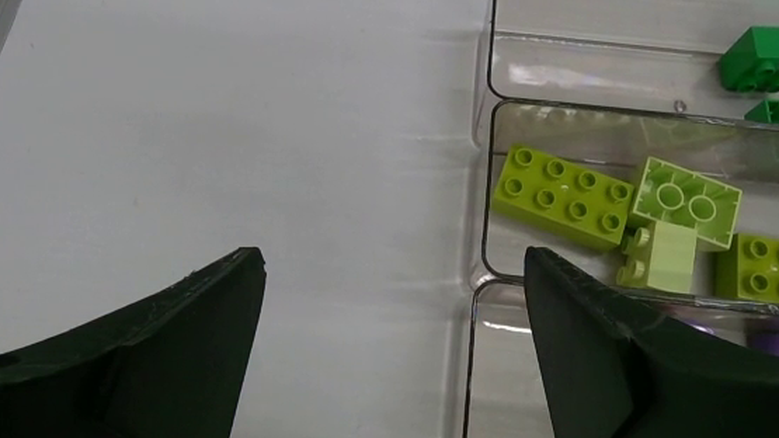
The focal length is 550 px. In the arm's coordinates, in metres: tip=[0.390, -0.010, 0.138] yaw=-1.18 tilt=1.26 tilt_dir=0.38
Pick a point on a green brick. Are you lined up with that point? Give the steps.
Green brick: pixel (552, 194)
Going straight down, the gripper lands at: (397, 324)
Gap right in the picture ~ 0.074 m
Gap up in the picture ~ 0.055 m
Picture right, in the arm's axes = (cos(yaw), sin(yaw)) = (cos(-1.18), sin(-1.18)) = (0.381, -0.925)
Picture up, in the arm's axes = (-sin(yaw), cos(yaw)) = (0.925, 0.381)
Move = gap right * picture right + gap up * picture up = 0.074 * (0.381, -0.925) + 0.055 * (0.925, 0.381) = (0.079, -0.047) m
New position = tip + move = (0.390, -0.010) + (0.079, -0.047) = (0.469, -0.057) m
Distance to move = sqrt(0.079**2 + (-0.047)**2) = 0.092 m
Lined up (within 0.02 m)? 0.092 >= 0.02, so no
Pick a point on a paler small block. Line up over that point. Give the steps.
Paler small block: pixel (661, 250)
Going straight down, the gripper lands at: (397, 324)
Gap right in the picture ~ 0.117 m
Gap up in the picture ~ 0.025 m
Picture right, in the arm's axes = (cos(yaw), sin(yaw)) = (cos(-1.18), sin(-1.18)) = (0.381, -0.925)
Picture up, in the arm's axes = (-sin(yaw), cos(yaw)) = (0.925, 0.381)
Move = gap right * picture right + gap up * picture up = 0.117 * (0.381, -0.925) + 0.025 * (0.925, 0.381) = (0.068, -0.099) m
New position = tip + move = (0.390, -0.010) + (0.068, -0.099) = (0.458, -0.109) m
Distance to move = sqrt(0.068**2 + (-0.099)**2) = 0.120 m
Already lined up (within 0.02 m)? 0.120 >= 0.02, so no
